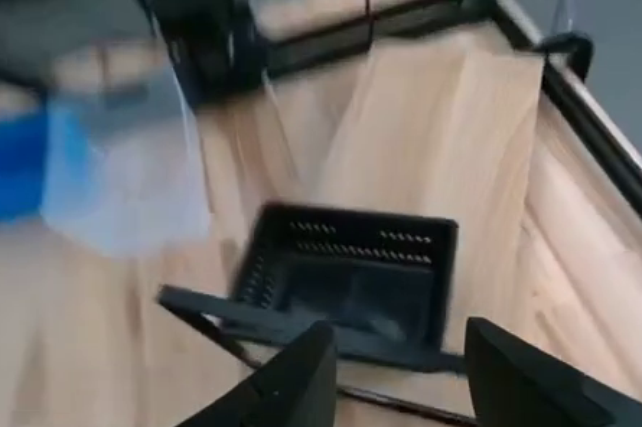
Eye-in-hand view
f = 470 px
(1) How far are the gripper fingertips from the black basket seen at x=351, y=276? Answer in a sentence.
Solution: The distance from the fingertips to the black basket seen at x=351, y=276 is 283 mm.
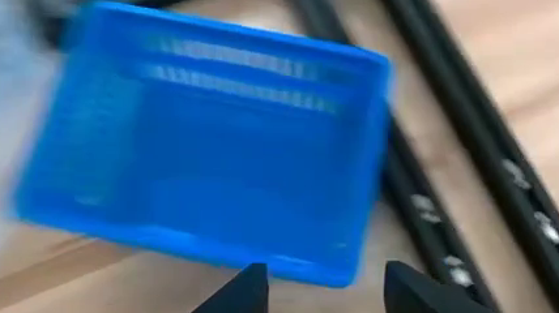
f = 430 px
(2) How far are the gripper fingertips from the blue plastic basket seen at x=212, y=154? Answer in a sentence.
Solution: The distance from the fingertips to the blue plastic basket seen at x=212, y=154 is 166 mm.
